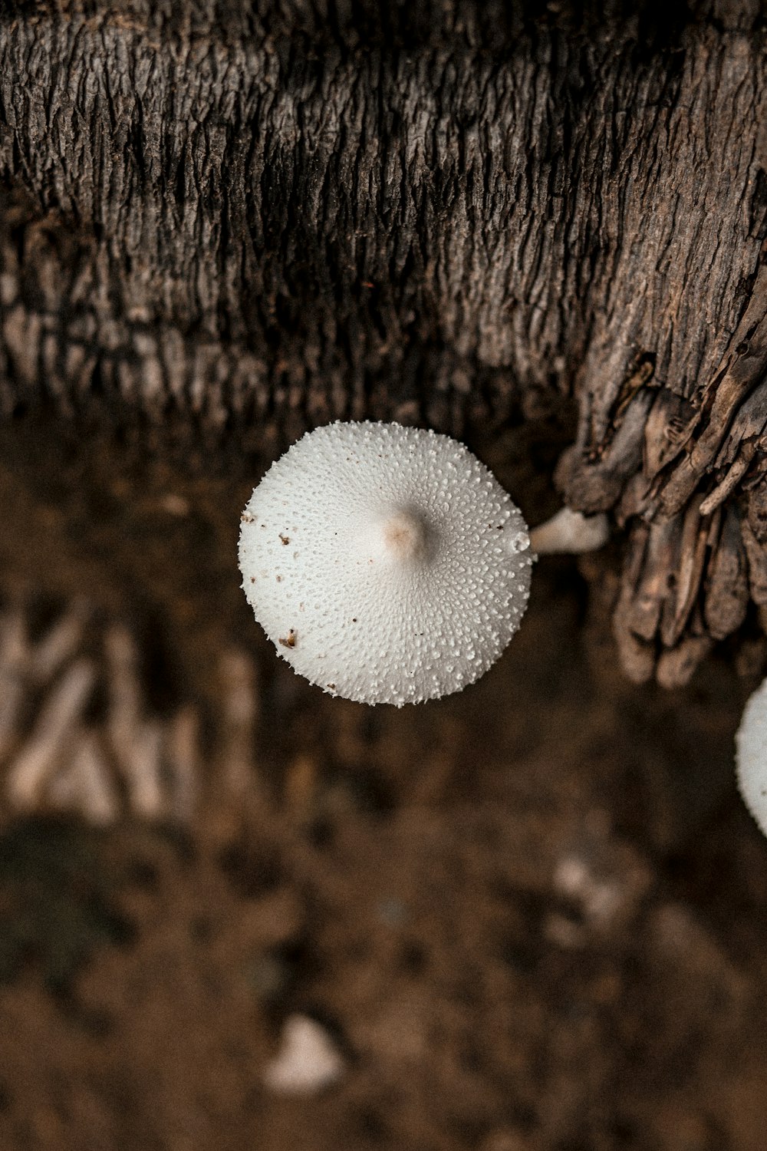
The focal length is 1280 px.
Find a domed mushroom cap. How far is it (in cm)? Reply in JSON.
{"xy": [384, 563], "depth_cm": 20.5}
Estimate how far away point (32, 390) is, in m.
0.27
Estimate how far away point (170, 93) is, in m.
0.21
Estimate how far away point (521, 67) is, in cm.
21.0
